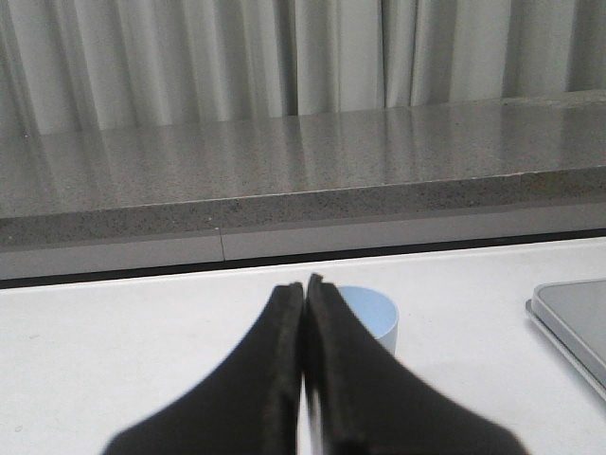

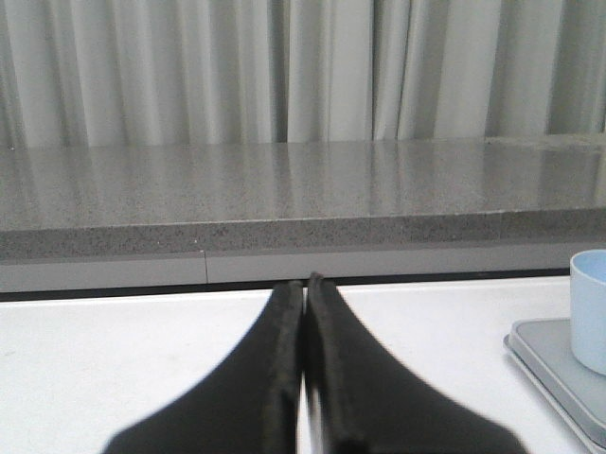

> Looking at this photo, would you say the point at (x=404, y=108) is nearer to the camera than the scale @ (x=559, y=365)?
Nope
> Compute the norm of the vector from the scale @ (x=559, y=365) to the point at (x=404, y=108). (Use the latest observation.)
Around 87 centimeters
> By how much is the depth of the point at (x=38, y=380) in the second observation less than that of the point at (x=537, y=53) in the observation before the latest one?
74 centimeters
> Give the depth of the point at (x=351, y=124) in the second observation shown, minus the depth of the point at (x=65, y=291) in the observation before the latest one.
58 centimeters
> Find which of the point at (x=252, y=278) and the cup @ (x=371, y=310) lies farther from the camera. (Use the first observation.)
The point at (x=252, y=278)
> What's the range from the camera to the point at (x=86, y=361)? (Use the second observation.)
Around 46 centimeters
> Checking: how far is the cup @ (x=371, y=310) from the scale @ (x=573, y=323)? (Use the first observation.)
Around 16 centimeters
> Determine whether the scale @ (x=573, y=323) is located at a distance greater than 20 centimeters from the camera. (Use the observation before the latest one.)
Yep
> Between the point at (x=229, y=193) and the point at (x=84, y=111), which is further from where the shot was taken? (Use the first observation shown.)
The point at (x=84, y=111)
